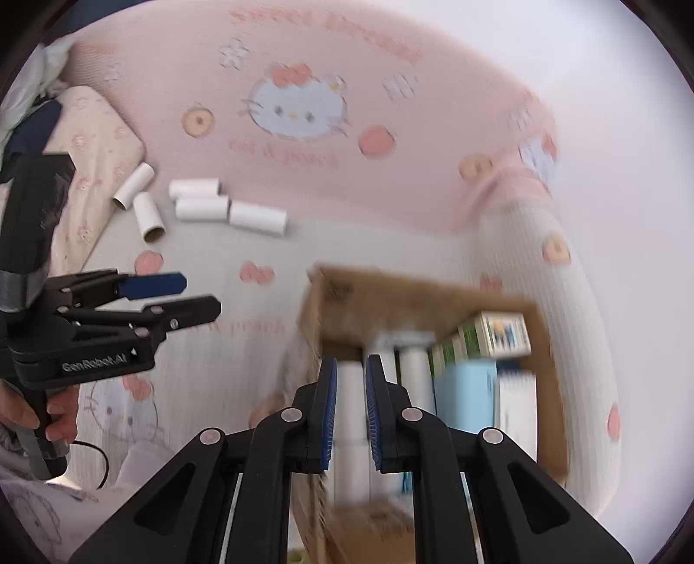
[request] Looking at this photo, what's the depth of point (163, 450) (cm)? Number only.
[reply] 23.4
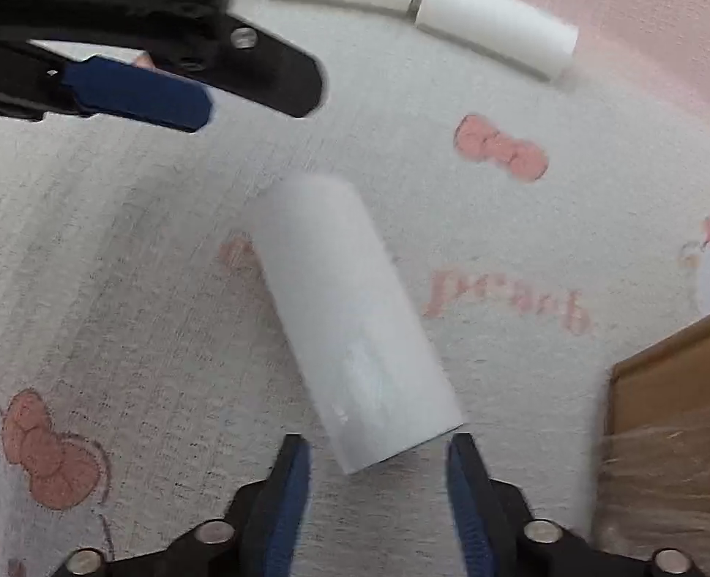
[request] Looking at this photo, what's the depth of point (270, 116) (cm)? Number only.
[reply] 24.5
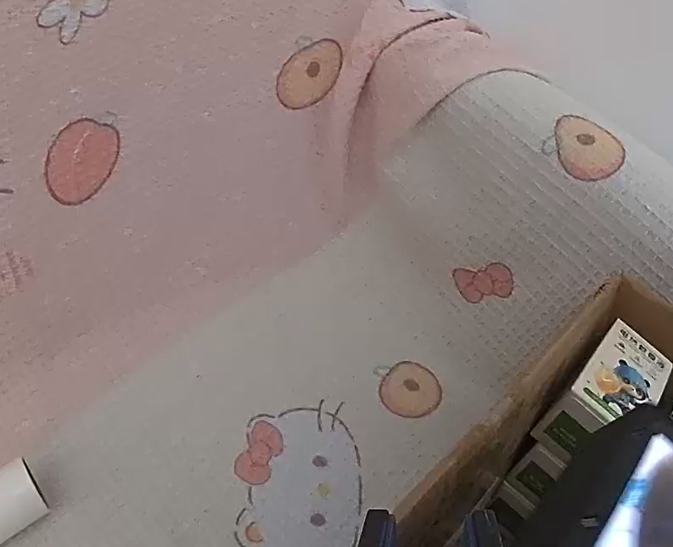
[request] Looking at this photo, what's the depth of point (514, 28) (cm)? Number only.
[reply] 45.3
